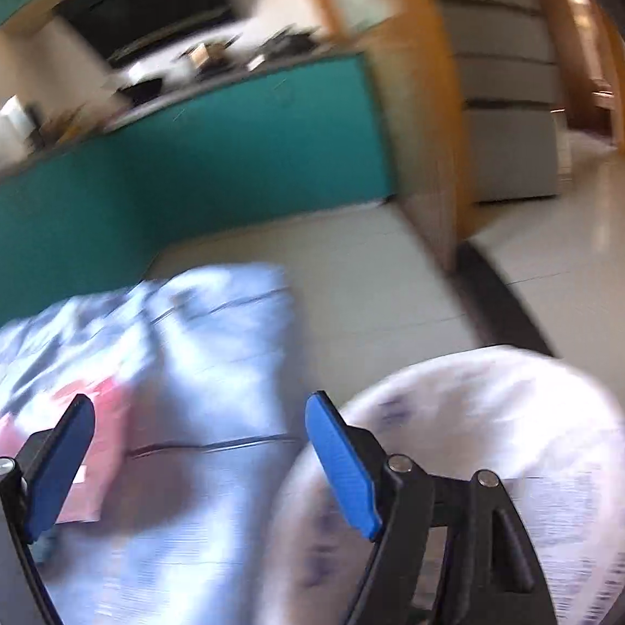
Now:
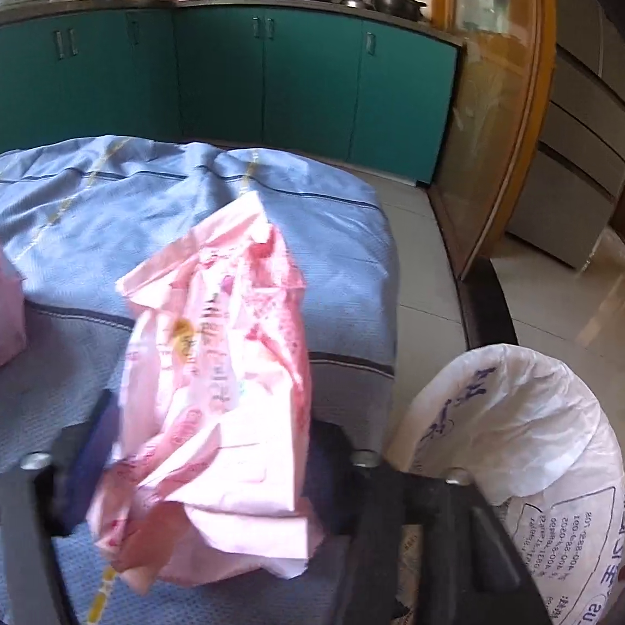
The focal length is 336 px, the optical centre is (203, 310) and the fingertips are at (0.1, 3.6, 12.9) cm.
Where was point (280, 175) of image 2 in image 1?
[198, 298]
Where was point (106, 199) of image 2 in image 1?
[79, 362]
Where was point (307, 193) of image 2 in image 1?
[218, 307]
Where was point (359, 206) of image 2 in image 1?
[269, 296]
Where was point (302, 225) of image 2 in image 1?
[210, 342]
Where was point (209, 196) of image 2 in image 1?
[146, 340]
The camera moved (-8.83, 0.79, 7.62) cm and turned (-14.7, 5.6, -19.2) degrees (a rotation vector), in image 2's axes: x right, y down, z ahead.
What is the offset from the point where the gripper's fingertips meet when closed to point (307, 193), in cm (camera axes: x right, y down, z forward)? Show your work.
Same point in image 1: (218, 307)
Lens distortion: too large to triangulate
Depth by eye ≈ 25.4 cm
Right of the camera ≈ 8.5 cm
Down from the camera ≈ -9.6 cm
Offset = (right, down, depth) − fingertips = (8.5, -9.6, 25.4) − (0.1, 3.6, 12.9) = (8.4, -13.2, 12.5) cm
Between the fingers? no
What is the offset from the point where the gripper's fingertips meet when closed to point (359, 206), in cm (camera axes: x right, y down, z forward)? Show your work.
Same point in image 1: (269, 296)
Lens distortion: too large to triangulate
Depth by eye ≈ 24.3 cm
Right of the camera ≈ 12.7 cm
Down from the camera ≈ -8.5 cm
Offset = (right, down, depth) − fingertips = (12.7, -8.5, 24.3) − (0.1, 3.6, 12.9) = (12.6, -12.1, 11.4) cm
Between the fingers? no
